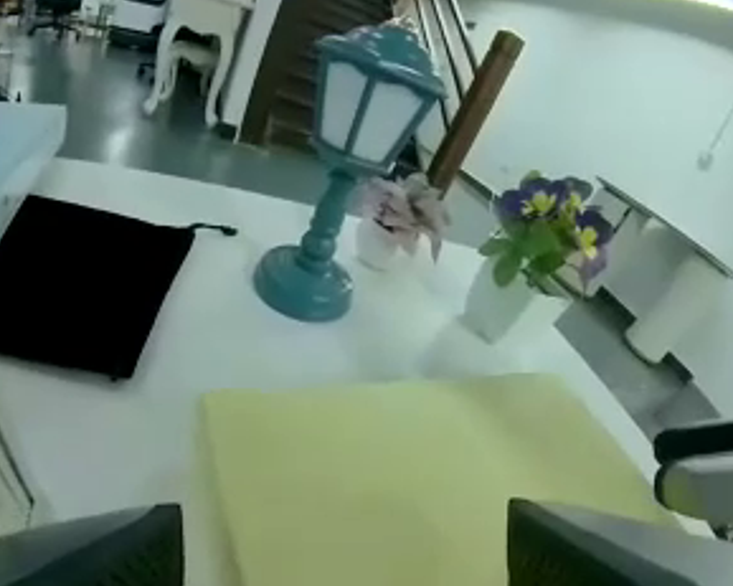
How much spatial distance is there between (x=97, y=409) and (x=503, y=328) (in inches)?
11.78

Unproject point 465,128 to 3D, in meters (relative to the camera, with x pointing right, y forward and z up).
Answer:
(0.671, 2.479, 1.119)

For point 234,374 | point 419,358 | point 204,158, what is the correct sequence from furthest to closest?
point 204,158, point 419,358, point 234,374

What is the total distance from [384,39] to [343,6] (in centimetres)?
391.7

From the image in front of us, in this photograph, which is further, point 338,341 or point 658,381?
point 658,381

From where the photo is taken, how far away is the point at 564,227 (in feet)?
0.890

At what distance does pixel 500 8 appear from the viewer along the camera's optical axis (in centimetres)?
388.1

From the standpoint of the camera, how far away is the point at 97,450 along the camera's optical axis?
0.132 m

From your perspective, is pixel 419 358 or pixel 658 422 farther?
pixel 658 422

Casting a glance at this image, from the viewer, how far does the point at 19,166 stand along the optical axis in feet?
0.641

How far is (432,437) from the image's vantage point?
0.561 feet

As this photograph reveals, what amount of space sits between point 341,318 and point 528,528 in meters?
0.204

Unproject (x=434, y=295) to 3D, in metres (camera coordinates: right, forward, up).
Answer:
(0.067, 0.375, -0.002)

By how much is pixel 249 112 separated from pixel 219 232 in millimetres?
2046

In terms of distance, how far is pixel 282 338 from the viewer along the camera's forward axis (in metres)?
0.237

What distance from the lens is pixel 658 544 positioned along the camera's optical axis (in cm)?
6.4

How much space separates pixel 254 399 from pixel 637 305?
3124 mm

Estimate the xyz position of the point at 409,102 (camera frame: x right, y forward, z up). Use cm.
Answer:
(2.3, 19.1, 9.9)

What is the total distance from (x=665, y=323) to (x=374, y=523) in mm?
2578

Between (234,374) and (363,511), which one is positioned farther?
(234,374)

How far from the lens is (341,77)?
0.617 feet

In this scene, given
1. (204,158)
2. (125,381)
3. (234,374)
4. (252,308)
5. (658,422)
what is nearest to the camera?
(125,381)

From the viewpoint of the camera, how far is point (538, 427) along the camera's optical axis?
0.208 m
